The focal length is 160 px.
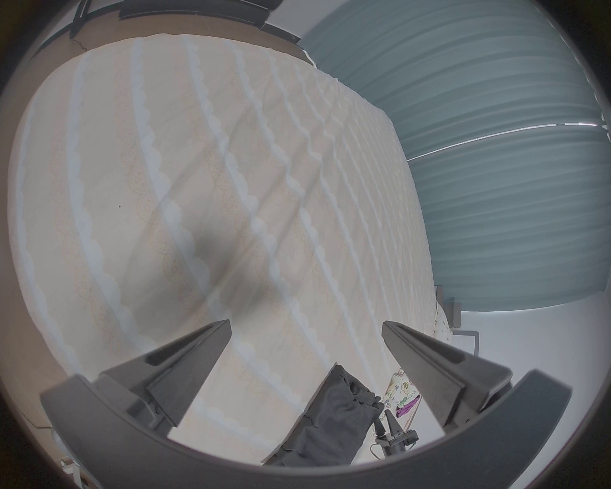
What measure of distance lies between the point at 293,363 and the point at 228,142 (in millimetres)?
280

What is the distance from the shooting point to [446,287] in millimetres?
1403

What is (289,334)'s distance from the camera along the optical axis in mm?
187

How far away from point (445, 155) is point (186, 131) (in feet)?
5.085

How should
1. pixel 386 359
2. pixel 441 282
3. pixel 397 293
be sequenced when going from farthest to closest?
pixel 441 282 → pixel 397 293 → pixel 386 359

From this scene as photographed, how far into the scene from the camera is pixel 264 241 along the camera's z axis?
17.9 cm

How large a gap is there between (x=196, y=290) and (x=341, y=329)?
0.751 ft

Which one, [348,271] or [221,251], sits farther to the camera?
[348,271]

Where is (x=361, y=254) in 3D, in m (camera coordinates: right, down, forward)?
(0.113, 0.020, 0.318)

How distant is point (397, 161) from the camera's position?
691 mm

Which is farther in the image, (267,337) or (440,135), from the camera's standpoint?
(440,135)

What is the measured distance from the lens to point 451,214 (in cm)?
109.6

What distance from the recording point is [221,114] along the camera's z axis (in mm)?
151

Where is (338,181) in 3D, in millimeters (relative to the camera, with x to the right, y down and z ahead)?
(63, -116, 293)

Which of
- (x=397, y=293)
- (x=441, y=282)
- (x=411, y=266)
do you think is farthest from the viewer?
(x=441, y=282)

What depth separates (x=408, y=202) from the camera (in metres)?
0.695

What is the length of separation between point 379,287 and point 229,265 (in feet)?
1.105

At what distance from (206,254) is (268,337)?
0.365ft

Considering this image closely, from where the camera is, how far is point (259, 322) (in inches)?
6.47

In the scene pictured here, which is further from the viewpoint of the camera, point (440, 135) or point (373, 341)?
point (440, 135)

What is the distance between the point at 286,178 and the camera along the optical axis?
209 millimetres

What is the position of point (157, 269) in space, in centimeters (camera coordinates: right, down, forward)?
(-12.0, 2.0, 10.6)

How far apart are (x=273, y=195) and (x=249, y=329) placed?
0.153 m
